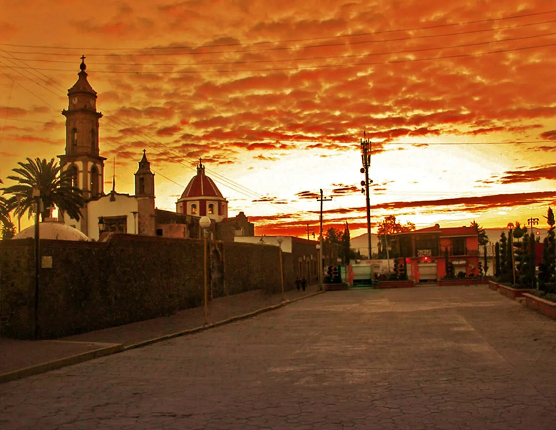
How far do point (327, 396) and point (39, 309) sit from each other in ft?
31.8

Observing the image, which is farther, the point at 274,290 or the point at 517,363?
the point at 274,290

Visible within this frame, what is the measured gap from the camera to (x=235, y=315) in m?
23.1

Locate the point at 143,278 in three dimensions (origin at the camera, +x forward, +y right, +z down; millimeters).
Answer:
(20984, -4614, 2184)

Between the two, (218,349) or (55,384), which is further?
(218,349)

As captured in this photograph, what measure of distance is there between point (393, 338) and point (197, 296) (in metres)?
13.0

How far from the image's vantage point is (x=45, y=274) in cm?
1558

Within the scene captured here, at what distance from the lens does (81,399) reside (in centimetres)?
818

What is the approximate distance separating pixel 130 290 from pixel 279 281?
87.0ft

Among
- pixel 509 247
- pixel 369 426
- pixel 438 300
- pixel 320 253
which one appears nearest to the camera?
pixel 369 426

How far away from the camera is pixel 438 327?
57.1ft

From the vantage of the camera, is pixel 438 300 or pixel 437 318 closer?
pixel 437 318

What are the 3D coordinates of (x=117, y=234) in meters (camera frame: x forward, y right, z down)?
(19.23, -5.07, 0.62)

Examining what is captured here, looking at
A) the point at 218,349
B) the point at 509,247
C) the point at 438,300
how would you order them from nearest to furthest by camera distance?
1. the point at 218,349
2. the point at 438,300
3. the point at 509,247

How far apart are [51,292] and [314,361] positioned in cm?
793

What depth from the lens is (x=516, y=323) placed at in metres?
18.2

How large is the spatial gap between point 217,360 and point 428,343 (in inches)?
194

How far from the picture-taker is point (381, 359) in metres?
11.3

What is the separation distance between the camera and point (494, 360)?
35.9 ft

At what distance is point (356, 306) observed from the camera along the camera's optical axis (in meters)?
28.0

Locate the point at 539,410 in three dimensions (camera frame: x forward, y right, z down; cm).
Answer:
(697, 298, 223)

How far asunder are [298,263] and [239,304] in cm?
2888

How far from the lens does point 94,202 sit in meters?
55.8
